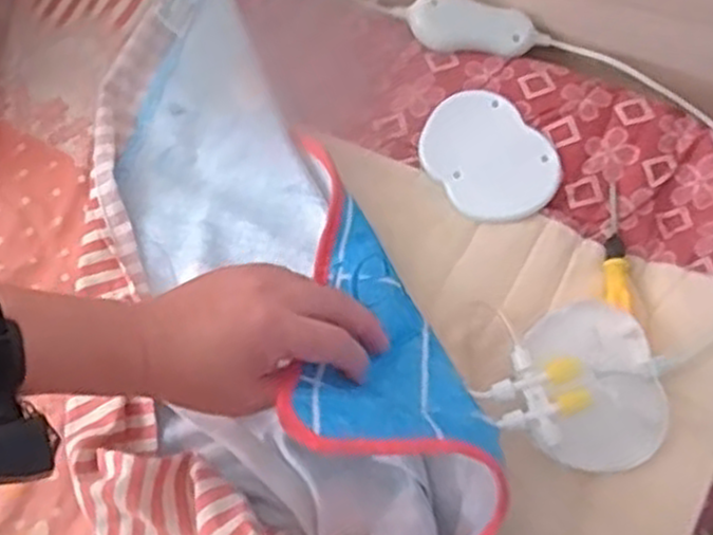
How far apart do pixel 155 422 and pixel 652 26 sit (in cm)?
46.0

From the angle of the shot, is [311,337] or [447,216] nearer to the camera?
[311,337]

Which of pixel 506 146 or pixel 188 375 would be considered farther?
pixel 506 146

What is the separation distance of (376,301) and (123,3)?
34.8 centimetres

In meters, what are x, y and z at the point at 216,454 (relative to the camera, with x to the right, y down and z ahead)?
(-0.094, 0.124, 0.548)

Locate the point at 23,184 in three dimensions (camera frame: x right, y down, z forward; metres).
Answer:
(-0.253, -0.063, 0.620)

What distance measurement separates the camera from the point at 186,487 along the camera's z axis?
1.655 ft

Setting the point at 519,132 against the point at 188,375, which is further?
the point at 519,132

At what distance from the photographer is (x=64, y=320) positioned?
0.436 meters

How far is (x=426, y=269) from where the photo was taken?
0.580m

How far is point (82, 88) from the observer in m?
0.645

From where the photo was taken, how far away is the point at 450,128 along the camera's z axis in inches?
23.93

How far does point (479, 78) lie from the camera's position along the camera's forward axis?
0.627 m

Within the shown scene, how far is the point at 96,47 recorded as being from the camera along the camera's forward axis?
0.662 metres

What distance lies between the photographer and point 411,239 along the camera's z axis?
23.07 inches

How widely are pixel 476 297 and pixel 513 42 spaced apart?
0.680 feet

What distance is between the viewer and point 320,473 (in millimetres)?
520

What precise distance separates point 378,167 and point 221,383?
0.215m

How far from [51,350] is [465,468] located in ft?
0.843

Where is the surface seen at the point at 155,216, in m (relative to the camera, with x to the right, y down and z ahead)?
(-0.148, -0.038, 0.603)

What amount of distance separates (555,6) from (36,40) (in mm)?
420
